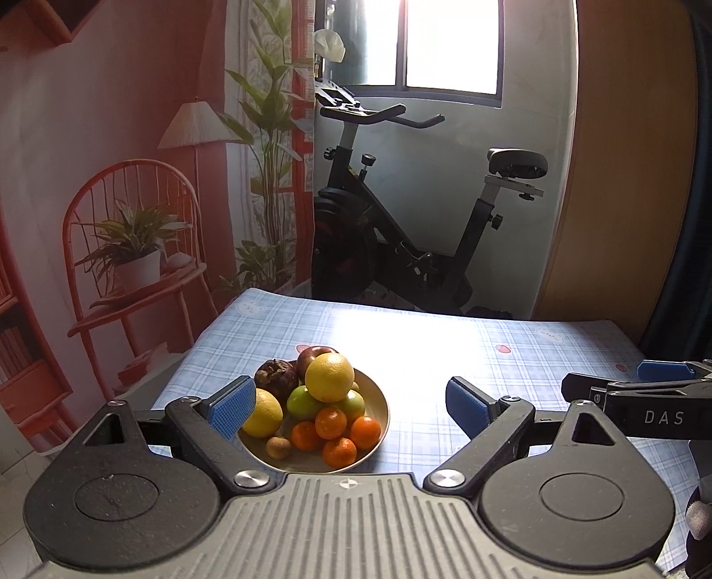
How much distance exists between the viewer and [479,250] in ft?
4.095

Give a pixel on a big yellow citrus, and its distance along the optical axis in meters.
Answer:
[329,377], 0.354 meters

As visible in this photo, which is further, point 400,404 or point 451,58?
point 451,58

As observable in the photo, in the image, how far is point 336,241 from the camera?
1.317 meters

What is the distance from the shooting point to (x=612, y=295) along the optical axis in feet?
1.960

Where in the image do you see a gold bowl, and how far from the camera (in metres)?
(378, 410), 0.398 metres

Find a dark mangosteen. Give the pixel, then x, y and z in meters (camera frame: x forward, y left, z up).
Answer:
[278, 377], at (0.388, 0.086, -0.088)

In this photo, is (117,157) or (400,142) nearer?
(117,157)

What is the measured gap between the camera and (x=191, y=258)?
0.836 m

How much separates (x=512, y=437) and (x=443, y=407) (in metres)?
0.366

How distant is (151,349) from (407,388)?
0.716 m

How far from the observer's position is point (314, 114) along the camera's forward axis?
1.049 m

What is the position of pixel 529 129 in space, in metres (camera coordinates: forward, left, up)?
(1.008, -0.678, 0.658)

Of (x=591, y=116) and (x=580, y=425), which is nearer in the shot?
(x=580, y=425)

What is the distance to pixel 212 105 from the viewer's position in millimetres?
708

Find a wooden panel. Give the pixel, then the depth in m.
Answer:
(623,178), 0.488 m

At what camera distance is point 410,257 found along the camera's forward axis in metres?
0.988

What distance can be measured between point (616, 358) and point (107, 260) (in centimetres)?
110.6

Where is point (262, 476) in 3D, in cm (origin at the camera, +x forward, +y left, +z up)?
(6.2, 1.9, -3.7)

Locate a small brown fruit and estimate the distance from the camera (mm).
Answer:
(278, 448), 329 mm

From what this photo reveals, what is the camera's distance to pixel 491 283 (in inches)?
50.09

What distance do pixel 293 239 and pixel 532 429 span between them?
3.756ft

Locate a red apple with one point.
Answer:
[314, 354]
